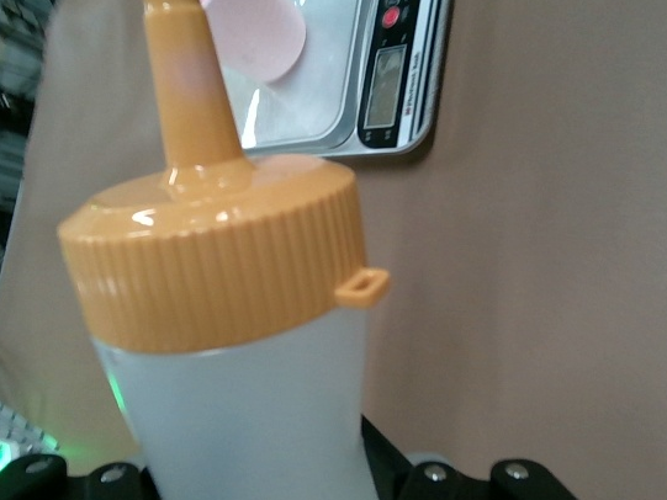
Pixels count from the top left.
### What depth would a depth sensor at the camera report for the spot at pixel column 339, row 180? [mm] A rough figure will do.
87mm

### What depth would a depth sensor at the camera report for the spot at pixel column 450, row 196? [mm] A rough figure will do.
290mm

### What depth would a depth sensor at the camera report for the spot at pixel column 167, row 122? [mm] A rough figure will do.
86mm

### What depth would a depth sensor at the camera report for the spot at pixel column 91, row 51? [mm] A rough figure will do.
630mm

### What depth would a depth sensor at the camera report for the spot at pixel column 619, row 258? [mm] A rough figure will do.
231mm

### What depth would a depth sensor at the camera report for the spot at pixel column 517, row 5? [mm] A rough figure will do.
289mm

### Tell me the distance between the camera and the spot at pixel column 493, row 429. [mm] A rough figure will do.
248mm

